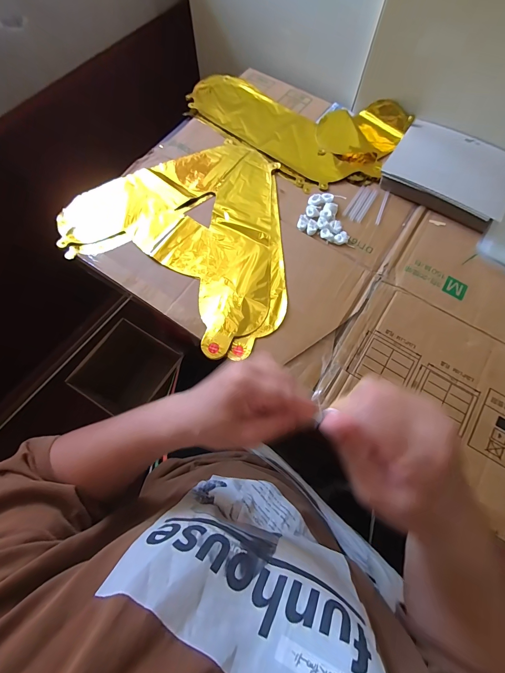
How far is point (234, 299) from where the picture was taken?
0.455 m

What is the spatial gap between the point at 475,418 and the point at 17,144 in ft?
3.676

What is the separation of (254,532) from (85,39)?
43.72 inches

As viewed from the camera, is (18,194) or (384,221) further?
(18,194)

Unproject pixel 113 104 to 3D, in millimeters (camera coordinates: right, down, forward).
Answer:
(-417, -696, 892)

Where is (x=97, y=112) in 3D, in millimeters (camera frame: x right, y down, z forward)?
(-454, -658, 873)

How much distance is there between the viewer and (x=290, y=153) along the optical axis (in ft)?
1.878

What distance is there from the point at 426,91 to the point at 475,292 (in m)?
0.412

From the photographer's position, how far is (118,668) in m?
0.159

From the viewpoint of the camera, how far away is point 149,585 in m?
0.199

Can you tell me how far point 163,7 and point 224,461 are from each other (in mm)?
1172

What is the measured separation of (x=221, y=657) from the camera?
18.8cm

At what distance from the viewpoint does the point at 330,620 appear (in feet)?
0.729

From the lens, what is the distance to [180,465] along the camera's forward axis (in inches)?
19.91

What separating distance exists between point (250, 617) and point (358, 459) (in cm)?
15.5

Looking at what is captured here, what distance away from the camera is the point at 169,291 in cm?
46.4

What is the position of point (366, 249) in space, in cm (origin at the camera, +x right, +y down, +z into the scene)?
(19.3, -14.7, 50.3)

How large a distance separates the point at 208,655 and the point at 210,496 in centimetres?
14.1

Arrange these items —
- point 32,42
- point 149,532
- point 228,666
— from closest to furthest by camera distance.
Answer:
point 228,666
point 149,532
point 32,42

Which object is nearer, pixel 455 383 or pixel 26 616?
pixel 26 616

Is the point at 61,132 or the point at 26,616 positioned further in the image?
the point at 61,132

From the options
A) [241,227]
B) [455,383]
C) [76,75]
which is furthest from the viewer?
[76,75]

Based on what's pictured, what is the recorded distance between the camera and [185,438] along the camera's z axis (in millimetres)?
255
